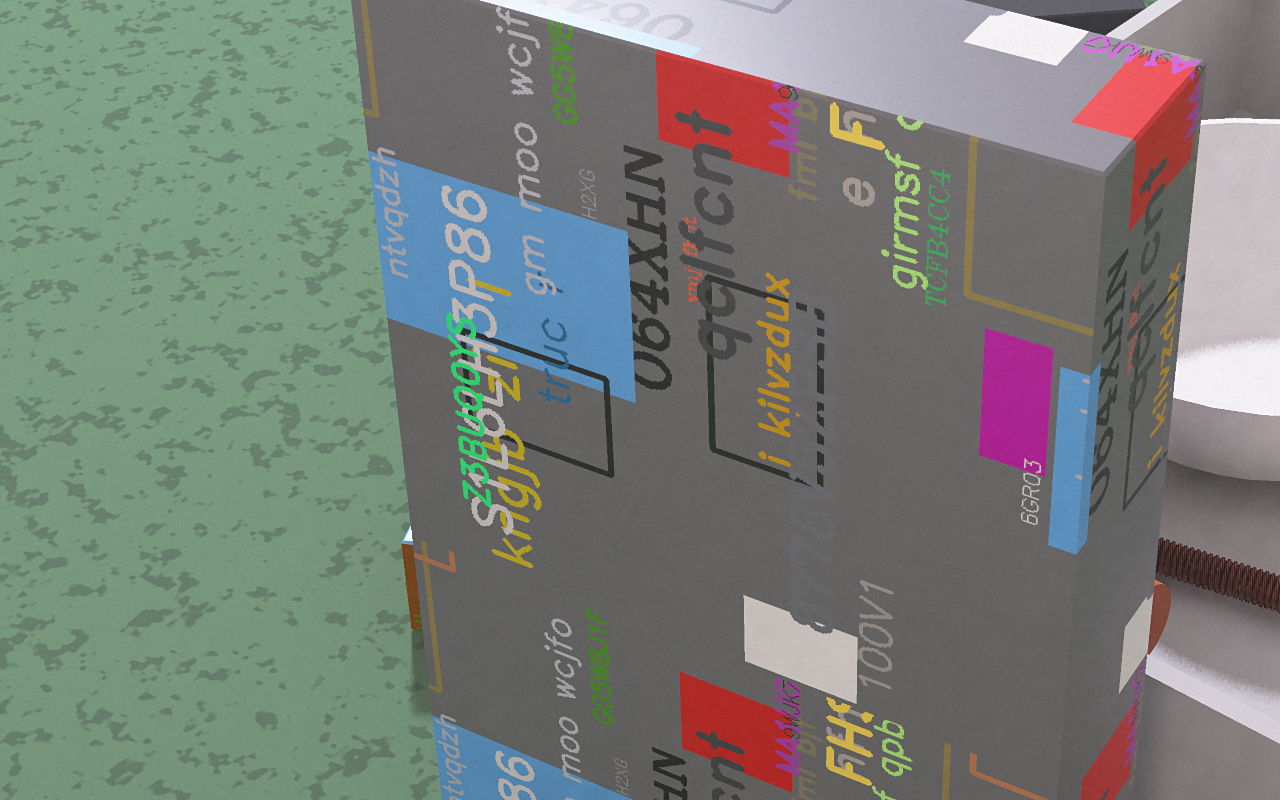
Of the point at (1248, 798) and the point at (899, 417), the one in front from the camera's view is the point at (899, 417).
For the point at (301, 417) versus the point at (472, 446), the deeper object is the point at (301, 417).
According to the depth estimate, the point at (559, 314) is 64.4 centimetres from the camera.
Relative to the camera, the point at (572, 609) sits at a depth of 70.1 centimetres.
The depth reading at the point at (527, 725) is 73.8 centimetres.
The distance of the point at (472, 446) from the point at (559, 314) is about 5.9 centimetres.
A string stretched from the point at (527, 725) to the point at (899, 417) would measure 18.3 centimetres.
